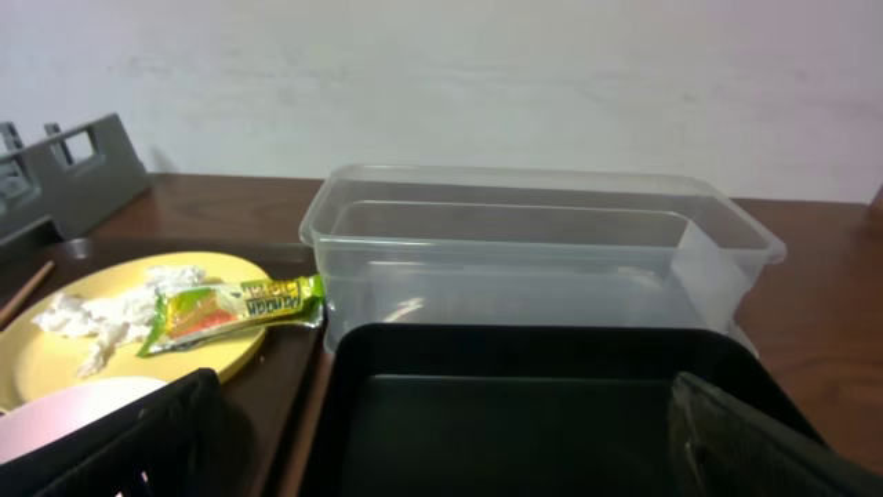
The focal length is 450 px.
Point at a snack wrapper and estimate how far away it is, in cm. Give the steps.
Location: (207, 311)
Edges: (223, 284), (232, 331)
Size in the image = sqrt((232 - 223)^2 + (331 - 284)^2) = 48 px
Physical size ≈ 3.7 cm
Depth = focal length * physical size / size in the image = 450 * 3.7 / 48 = 34.7 cm
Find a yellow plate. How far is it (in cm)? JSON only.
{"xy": [42, 358], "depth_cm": 31.8}
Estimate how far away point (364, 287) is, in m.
0.302
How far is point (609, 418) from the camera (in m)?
0.290
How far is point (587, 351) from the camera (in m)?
0.309
